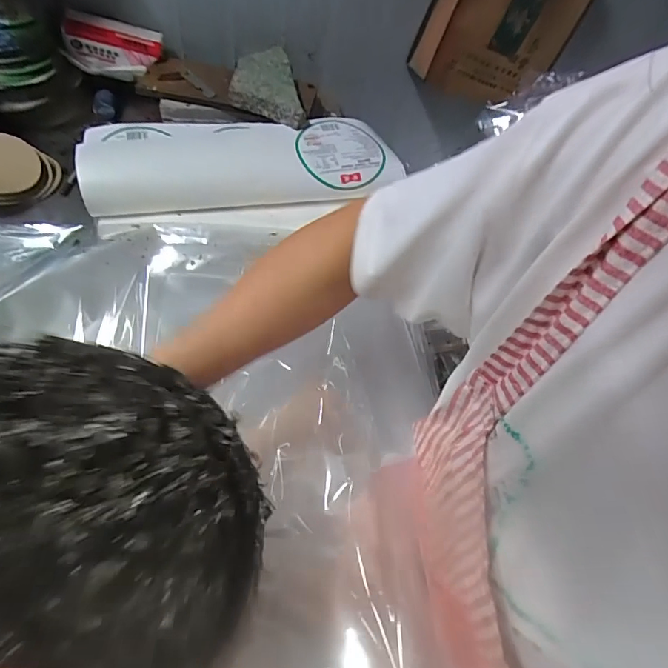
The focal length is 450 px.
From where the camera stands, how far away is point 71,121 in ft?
2.447

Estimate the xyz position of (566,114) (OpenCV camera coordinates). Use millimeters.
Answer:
(112, -107, 218)

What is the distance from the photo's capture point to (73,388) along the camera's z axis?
230 mm

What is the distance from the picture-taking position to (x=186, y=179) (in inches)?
25.59

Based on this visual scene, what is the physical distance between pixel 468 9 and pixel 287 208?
49.2cm

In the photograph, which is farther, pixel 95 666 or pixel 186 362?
pixel 186 362

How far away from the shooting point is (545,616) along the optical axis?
233 millimetres

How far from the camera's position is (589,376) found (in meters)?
0.212

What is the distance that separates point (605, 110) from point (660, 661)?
0.224 meters

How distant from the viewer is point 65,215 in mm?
631

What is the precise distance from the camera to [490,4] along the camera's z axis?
0.792 metres

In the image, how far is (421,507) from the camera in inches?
20.79

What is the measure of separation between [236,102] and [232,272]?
32.8 centimetres

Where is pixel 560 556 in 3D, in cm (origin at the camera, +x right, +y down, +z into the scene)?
(10.3, 10.1, 22.3)

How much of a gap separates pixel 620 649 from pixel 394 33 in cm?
103.7

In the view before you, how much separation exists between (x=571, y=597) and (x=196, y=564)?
178 mm

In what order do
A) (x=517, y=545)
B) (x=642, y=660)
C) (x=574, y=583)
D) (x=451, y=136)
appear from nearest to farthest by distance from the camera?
(x=642, y=660) < (x=574, y=583) < (x=517, y=545) < (x=451, y=136)

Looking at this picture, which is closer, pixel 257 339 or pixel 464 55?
pixel 257 339

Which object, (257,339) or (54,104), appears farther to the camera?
(54,104)

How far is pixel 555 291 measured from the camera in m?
0.223

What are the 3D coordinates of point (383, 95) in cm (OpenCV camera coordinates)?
(12.5, -62.5, 113.9)

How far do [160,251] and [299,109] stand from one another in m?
0.320

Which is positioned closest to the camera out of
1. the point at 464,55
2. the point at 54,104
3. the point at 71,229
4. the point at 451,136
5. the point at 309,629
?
the point at 309,629
